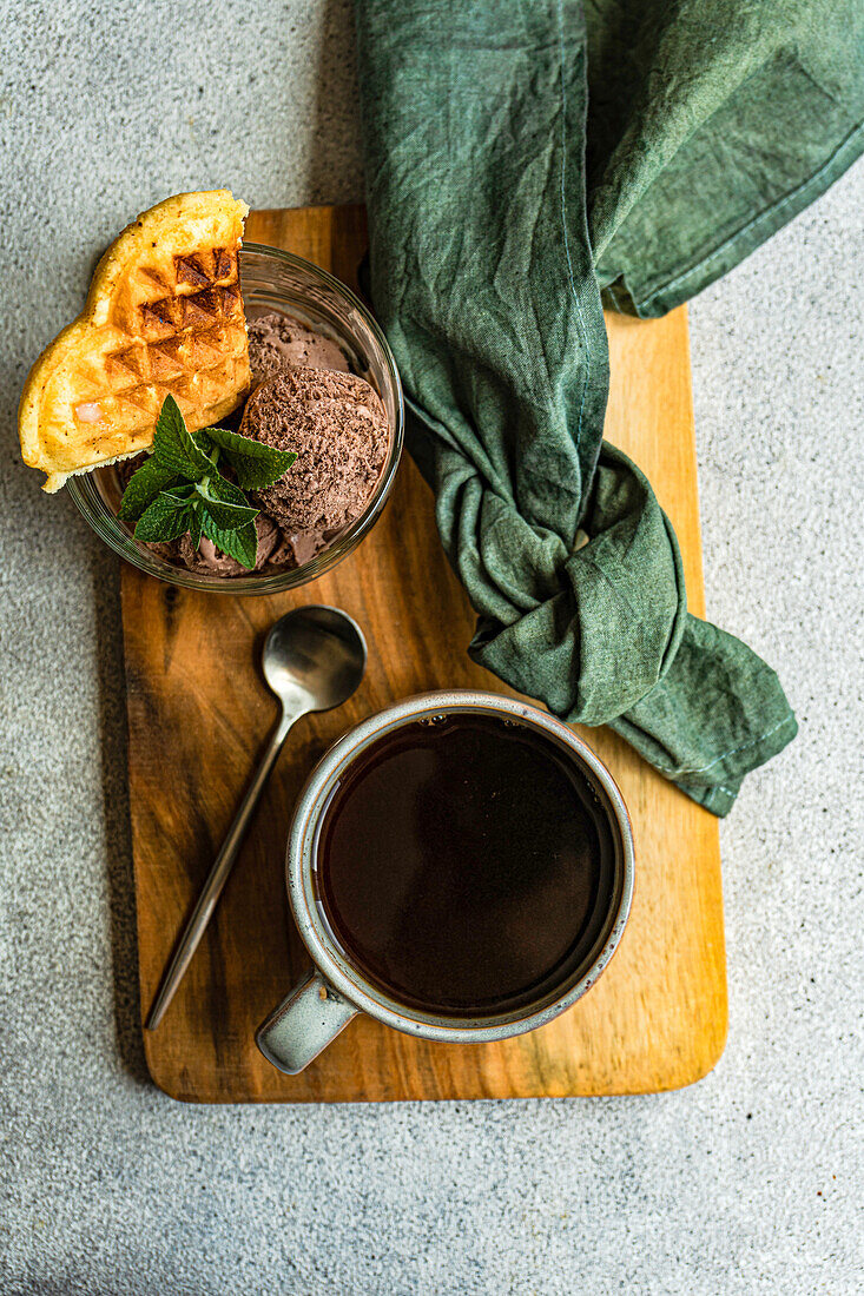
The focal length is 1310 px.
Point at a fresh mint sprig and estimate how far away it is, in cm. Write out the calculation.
Position in the image: (202, 487)
Edges: (126, 488), (283, 476)
Size in the image = √((283 − 126)² + (488 − 476)²) = 157 px
Real size ≈ 4.0 cm
Distance = focal length × real size ÷ size in the image = 1310 × 4.0 ÷ 157 = 33.4 cm
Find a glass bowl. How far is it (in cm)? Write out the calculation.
Position in the image: (364, 361)
Edges: (176, 583), (351, 293)
Size in the image = √((351 − 176)² + (583 − 293)²) = 339 px
Real size ≈ 9.7 cm
Distance = focal length × real size ÷ size in the image = 1310 × 9.7 ÷ 339 = 37.5 cm
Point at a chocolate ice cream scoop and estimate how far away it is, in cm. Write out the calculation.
Position in the image: (320, 445)
Edges: (312, 370), (325, 536)
Size in the image = √((325 − 312)² + (536 − 370)²) = 167 px
Real size ≈ 4.4 cm
Distance = focal length × real size ÷ size in the image = 1310 × 4.4 ÷ 167 = 34.5 cm
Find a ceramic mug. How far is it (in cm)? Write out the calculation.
Position in the image: (334, 963)
Edges: (269, 1059), (580, 740)
Size in the image = √((580 − 269)² + (1059 − 740)²) = 446 px
Real size ≈ 11.9 cm
Distance = focal length × real size ÷ size in the image = 1310 × 11.9 ÷ 446 = 35.0 cm
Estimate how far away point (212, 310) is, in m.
0.34
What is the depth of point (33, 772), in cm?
42.9
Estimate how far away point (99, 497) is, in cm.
36.5
